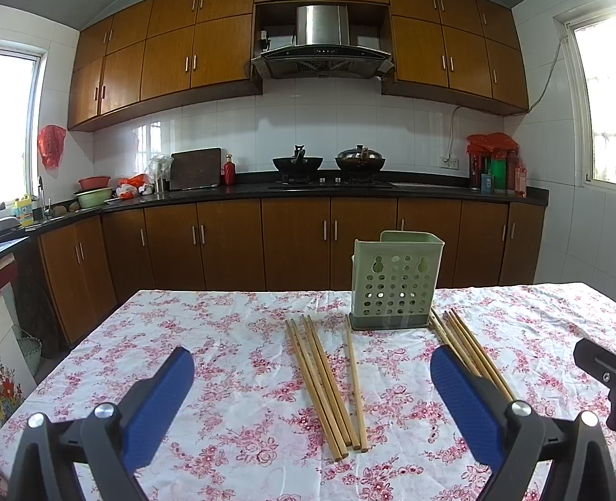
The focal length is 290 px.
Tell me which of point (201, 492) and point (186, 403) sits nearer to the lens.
Point (201, 492)
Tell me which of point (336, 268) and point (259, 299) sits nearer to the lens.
Point (259, 299)
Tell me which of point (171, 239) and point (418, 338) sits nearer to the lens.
Point (418, 338)
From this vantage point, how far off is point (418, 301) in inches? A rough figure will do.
16 in
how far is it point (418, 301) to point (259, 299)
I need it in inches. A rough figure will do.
11 in
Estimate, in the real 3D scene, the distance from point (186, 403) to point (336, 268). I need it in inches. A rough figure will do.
53 in
